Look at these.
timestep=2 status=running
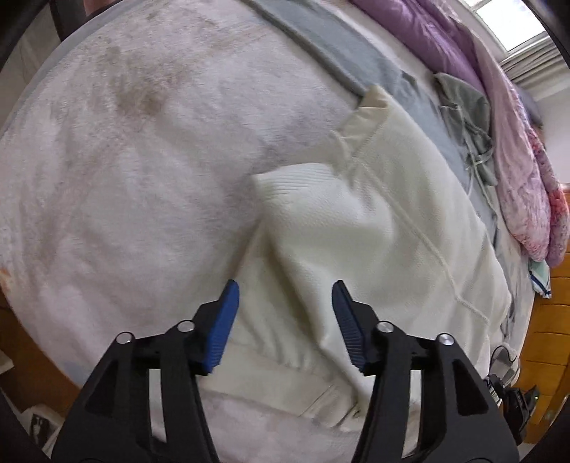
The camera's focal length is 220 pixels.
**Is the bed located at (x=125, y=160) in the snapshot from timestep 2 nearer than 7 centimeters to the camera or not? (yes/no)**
no

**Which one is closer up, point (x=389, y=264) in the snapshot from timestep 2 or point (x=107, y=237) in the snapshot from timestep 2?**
point (x=107, y=237) in the snapshot from timestep 2

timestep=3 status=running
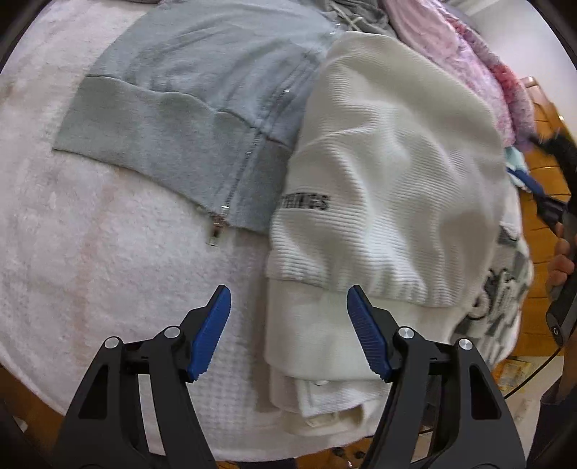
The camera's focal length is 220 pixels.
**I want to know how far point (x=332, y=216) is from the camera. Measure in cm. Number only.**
11.6

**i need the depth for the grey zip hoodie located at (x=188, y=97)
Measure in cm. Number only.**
14.3

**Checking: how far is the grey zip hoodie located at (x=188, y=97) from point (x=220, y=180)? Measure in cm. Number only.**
8.0

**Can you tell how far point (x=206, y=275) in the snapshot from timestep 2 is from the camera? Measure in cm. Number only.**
16.7

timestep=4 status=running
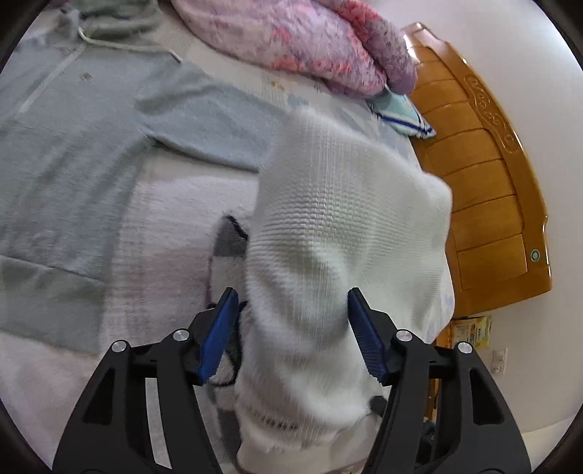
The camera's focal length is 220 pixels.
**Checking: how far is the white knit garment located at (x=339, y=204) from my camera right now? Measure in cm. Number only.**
10.5

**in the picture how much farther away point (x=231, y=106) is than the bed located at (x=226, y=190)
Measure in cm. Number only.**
4.3

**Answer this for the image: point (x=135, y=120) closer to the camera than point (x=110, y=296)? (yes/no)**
no

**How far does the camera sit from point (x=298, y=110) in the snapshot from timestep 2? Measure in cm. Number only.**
20.6

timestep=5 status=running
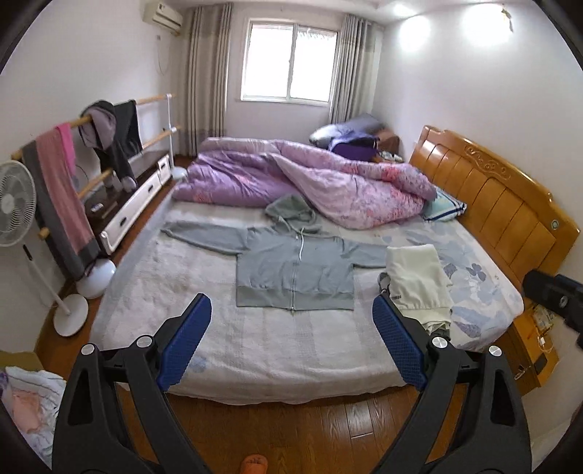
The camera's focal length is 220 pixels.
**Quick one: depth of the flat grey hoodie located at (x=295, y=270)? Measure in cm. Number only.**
86.7

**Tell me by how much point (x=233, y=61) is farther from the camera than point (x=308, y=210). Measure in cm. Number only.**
132.4

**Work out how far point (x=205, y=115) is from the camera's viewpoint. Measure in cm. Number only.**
287.5

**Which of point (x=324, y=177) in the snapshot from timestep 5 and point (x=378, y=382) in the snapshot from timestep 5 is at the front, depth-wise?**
point (x=378, y=382) in the snapshot from timestep 5

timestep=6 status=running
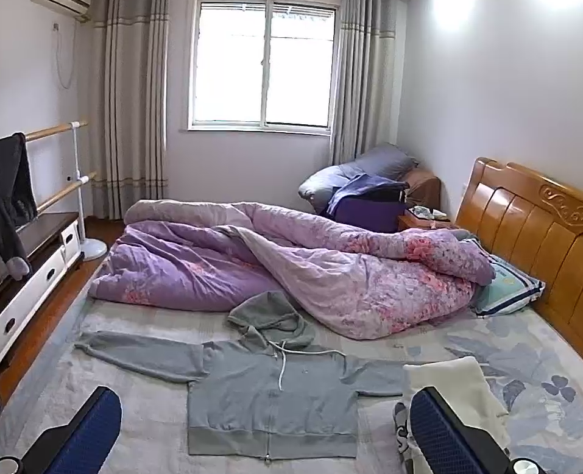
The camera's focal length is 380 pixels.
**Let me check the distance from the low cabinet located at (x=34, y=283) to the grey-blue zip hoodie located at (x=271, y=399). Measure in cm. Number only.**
176.1

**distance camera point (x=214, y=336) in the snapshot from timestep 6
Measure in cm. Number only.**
120.1

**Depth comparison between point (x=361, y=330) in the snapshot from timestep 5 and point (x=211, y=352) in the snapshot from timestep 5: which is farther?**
point (x=361, y=330) in the snapshot from timestep 5

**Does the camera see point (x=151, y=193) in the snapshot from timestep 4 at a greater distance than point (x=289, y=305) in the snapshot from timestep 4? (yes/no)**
yes

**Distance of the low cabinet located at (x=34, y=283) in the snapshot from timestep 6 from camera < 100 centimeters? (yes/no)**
no

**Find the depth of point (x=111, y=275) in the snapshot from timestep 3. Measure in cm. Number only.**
11.8

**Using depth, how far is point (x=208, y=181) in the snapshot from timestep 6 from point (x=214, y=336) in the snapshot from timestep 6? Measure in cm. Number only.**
264.3

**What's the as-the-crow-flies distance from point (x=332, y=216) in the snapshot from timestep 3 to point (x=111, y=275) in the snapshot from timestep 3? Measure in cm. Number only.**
15.4

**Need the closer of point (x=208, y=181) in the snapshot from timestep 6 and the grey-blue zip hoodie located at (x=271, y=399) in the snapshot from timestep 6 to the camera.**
grey-blue zip hoodie located at (x=271, y=399) in the snapshot from timestep 6

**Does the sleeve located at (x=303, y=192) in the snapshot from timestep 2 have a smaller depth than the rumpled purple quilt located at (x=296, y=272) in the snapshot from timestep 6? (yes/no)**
yes

